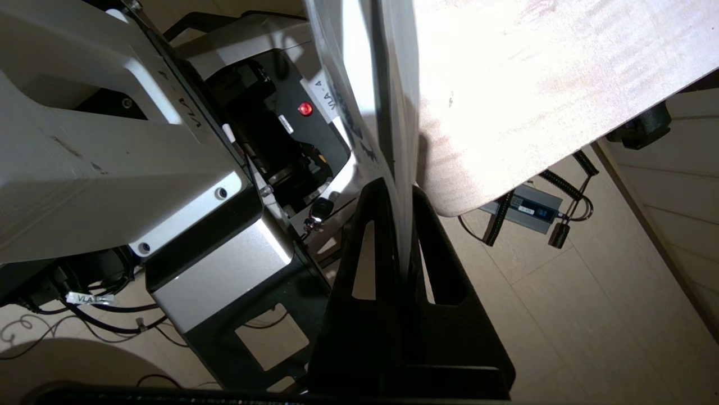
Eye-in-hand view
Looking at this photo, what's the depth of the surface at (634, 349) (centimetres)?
Approximately 101.7 centimetres.
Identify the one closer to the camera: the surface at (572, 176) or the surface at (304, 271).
The surface at (304, 271) is closer.
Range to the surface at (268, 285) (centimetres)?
Estimated at 34.7 centimetres.
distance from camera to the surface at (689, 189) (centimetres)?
Its depth is about 70.4 centimetres.
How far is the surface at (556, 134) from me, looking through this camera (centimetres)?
22.1 centimetres.
